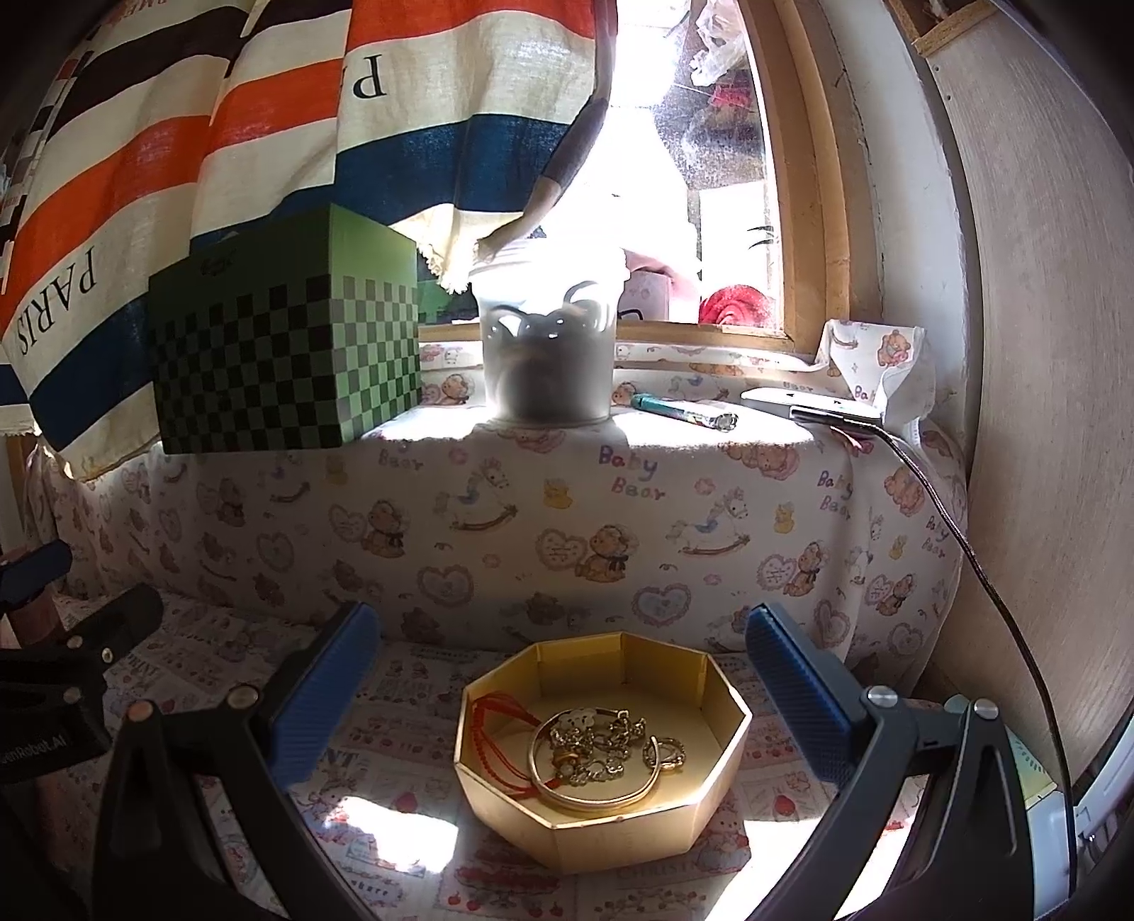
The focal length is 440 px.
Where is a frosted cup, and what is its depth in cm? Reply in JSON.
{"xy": [545, 295], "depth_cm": 21.4}
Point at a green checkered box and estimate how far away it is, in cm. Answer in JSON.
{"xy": [285, 331], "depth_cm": 18.6}
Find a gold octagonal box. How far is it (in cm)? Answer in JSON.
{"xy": [671, 686], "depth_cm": 21.0}
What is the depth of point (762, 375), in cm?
32.4
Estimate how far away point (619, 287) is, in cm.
23.6
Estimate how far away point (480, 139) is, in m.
0.195
